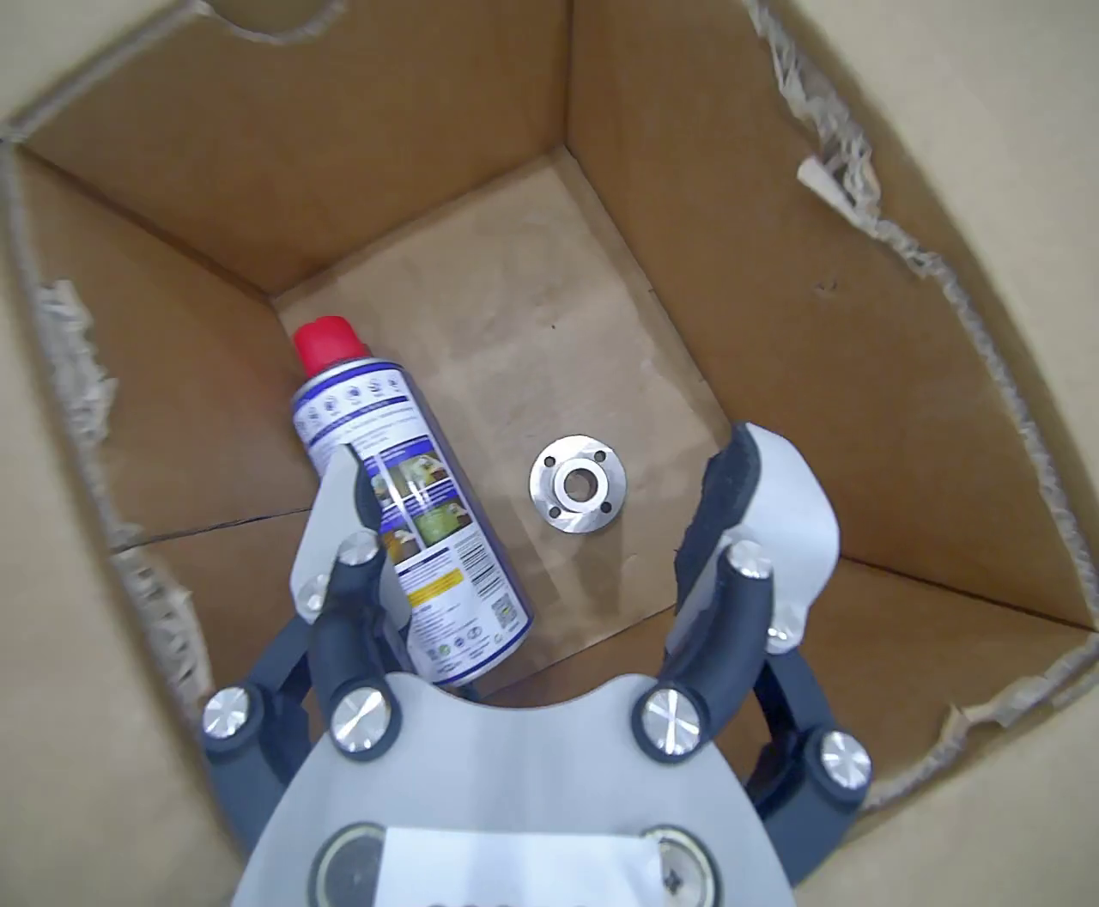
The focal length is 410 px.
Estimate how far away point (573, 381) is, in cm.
25.0
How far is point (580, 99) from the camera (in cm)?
21.1
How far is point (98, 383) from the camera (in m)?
0.117
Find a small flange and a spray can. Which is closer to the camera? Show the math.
Small flange: at (577, 482), depth ≈ 24.6 cm
Spray can: at (359, 404), depth ≈ 19.0 cm
Compare the depths: 19.0 < 24.6
Closer: spray can
